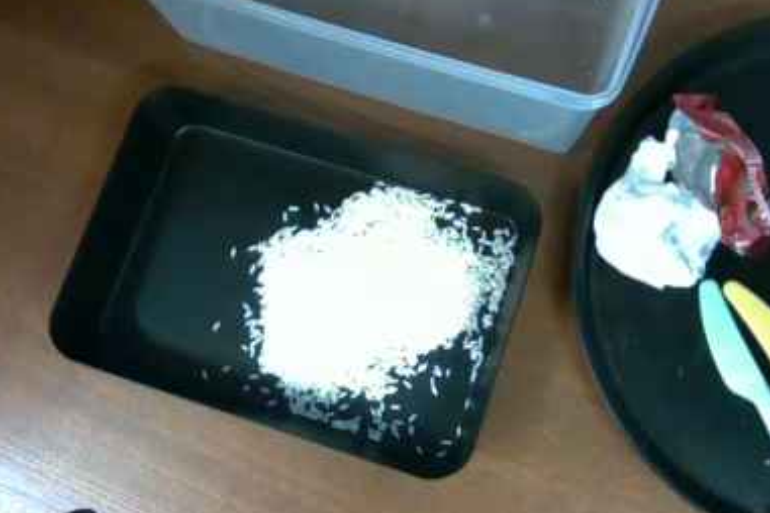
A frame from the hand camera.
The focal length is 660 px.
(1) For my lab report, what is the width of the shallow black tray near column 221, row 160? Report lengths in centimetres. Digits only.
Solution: 19.4
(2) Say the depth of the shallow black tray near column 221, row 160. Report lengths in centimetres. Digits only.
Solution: 45.0
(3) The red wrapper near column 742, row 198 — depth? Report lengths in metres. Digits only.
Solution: 0.393
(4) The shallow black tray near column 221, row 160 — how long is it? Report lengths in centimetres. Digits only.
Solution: 27.3
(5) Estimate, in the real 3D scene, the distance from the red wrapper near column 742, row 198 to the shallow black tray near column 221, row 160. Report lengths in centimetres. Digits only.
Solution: 33.8
